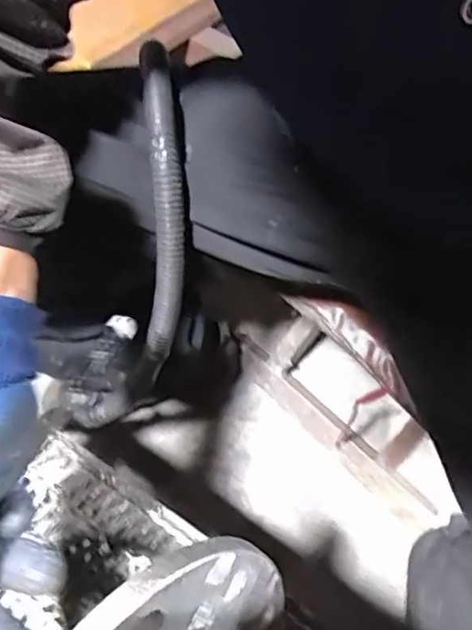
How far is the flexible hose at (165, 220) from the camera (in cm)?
39.9
